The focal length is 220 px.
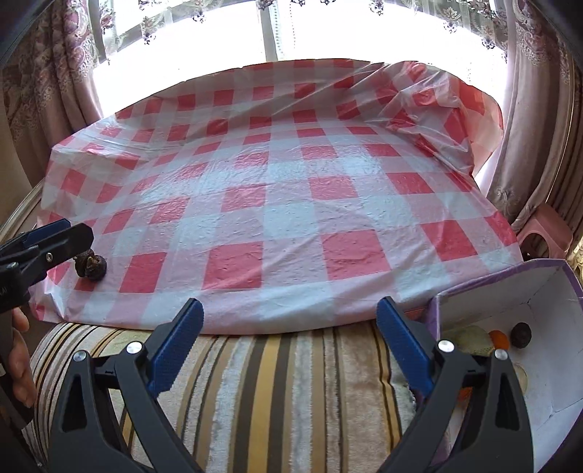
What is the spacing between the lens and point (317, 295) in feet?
0.578

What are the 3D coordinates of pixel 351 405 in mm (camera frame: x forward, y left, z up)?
(111, -39, -106)

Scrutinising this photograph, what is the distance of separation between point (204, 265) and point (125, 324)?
10.6 cm

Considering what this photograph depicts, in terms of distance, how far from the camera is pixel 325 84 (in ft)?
1.637

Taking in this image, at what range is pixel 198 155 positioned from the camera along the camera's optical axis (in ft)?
1.396

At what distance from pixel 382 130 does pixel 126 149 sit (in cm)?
63.6

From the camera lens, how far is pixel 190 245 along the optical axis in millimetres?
235

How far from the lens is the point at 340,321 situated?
0.163m

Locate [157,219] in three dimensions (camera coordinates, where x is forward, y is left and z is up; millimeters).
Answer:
(280, 188, 29)

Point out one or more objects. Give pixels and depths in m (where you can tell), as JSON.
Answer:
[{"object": "dark round fruit", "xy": [521, 331]}, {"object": "pale green fruit", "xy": [468, 340], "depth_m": 0.182}, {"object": "striped towel", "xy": [276, 392], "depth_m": 0.117}]

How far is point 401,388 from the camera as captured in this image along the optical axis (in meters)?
0.130

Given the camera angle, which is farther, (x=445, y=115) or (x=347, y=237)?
(x=445, y=115)

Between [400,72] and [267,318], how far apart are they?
0.542 metres

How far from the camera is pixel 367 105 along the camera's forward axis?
1.476 feet

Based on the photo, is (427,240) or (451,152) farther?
(451,152)

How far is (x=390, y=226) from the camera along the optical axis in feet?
0.730

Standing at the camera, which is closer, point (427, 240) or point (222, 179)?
point (427, 240)

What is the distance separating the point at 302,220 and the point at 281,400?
0.584 ft
